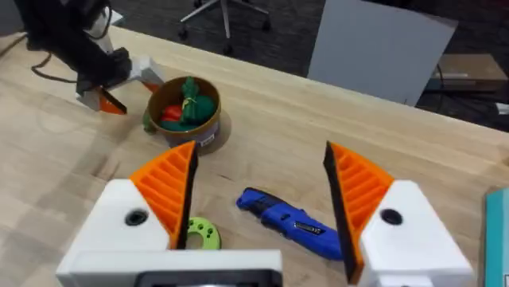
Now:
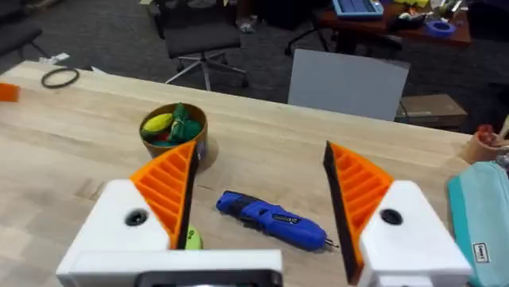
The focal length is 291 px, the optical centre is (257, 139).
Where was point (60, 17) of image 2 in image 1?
out of view
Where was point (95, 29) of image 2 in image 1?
out of view
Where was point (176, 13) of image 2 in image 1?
out of view
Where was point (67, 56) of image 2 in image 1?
out of view
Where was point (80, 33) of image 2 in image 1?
out of view
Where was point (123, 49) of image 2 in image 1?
out of view
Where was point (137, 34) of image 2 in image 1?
out of view
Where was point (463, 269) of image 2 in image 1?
on the gripper
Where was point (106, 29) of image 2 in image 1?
out of view
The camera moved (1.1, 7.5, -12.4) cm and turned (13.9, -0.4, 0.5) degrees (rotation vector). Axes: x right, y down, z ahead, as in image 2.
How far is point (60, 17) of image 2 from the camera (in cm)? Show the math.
In image 1: out of view, so can't triangulate
Depth ≈ 355.2 cm
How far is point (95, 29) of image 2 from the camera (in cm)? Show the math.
In image 1: out of view, so can't triangulate
Depth ≈ 331.3 cm
